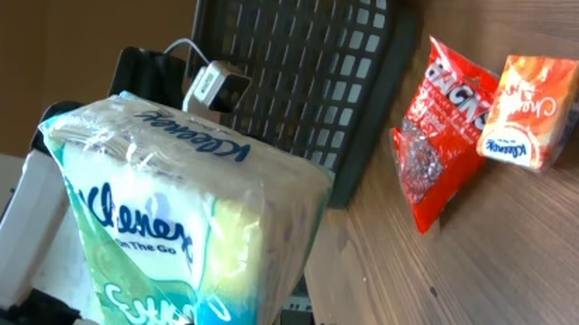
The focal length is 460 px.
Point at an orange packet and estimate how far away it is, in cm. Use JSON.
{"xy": [543, 85], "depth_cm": 30.3}
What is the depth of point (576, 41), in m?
0.317
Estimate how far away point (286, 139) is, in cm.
65.0
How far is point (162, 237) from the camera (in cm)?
9.6
